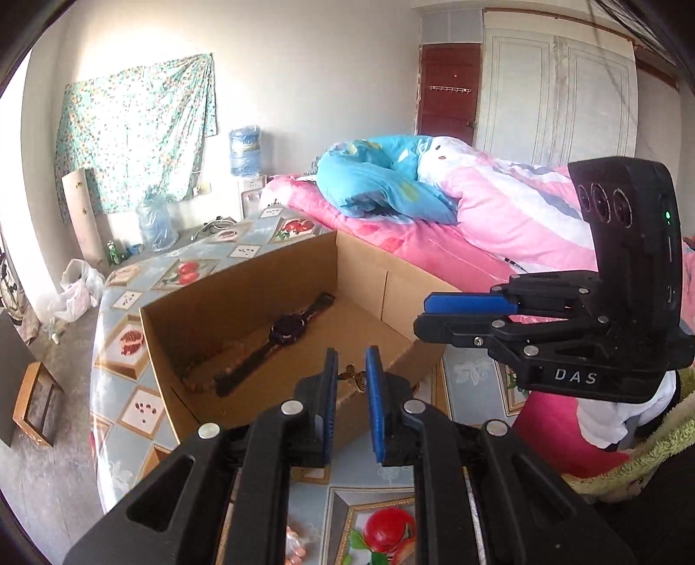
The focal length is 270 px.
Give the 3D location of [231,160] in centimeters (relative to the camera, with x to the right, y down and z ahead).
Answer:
(-87.7, -99.9, 169.9)

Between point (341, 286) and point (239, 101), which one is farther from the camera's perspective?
point (239, 101)

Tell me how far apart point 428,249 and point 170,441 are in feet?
1.79

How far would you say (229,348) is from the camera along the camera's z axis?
33.9 centimetres

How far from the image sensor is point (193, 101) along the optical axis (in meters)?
1.34

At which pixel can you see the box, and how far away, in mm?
[243,278], 323 mm

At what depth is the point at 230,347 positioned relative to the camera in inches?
13.38

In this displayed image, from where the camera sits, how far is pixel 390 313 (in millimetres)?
378

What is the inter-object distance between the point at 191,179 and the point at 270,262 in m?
1.90

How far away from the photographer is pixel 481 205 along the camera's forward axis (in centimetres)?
52.8

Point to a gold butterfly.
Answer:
[353, 379]

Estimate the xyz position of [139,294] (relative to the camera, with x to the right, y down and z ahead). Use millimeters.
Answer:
(-425, 4, 423)

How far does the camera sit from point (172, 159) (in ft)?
4.84

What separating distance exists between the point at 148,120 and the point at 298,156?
134.6 centimetres

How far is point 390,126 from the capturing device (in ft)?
8.33

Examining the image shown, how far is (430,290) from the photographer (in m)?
0.31

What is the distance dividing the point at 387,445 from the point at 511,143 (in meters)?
2.94

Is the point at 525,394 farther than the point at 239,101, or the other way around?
the point at 239,101
